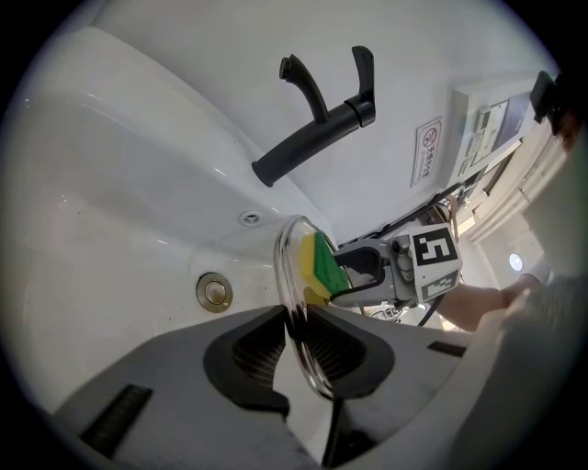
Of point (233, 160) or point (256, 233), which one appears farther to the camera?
point (256, 233)

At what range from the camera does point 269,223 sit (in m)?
0.203

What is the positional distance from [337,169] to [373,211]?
281 mm

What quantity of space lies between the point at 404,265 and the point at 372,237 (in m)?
0.505

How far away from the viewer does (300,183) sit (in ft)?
1.053

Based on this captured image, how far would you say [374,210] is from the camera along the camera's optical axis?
0.492 meters

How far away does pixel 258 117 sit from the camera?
0.597 ft

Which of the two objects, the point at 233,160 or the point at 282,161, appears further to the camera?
the point at 282,161

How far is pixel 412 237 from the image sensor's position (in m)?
0.163

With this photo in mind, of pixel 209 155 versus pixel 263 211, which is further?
pixel 263 211

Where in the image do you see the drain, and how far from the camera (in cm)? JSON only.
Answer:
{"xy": [213, 291], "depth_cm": 17.9}

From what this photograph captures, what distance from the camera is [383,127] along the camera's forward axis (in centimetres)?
23.6

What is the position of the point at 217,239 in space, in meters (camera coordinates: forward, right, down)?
(0.188, -0.112, 0.005)

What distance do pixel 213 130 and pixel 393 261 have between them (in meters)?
0.306

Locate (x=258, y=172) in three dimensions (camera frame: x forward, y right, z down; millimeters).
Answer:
(183, -50, -91)

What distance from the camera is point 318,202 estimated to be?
38.9 centimetres

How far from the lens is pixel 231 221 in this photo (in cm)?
17.4

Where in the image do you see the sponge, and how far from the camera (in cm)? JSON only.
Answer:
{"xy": [317, 266], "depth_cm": 16.9}

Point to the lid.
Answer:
[299, 293]

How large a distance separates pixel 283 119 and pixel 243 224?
0.192 meters
